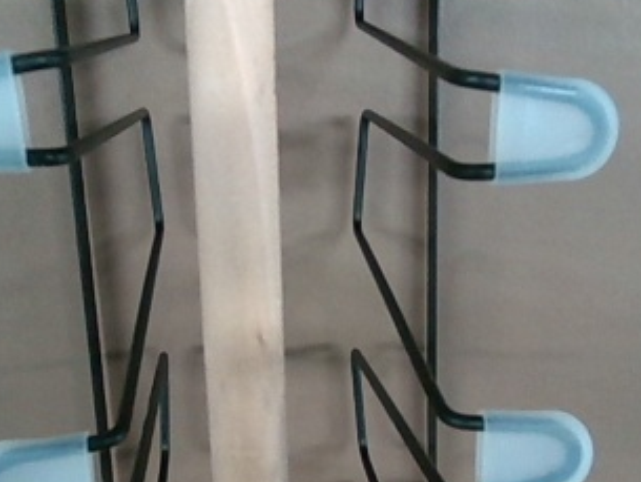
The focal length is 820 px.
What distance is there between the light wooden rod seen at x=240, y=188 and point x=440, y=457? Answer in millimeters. 235 mm
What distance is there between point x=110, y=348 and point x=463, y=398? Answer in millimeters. 141 mm
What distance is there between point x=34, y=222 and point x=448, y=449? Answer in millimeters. 185 mm
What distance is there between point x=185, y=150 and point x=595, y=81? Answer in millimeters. 151 mm
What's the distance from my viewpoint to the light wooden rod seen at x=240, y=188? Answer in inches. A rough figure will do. 5 in
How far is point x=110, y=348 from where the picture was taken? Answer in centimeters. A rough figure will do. 31 cm
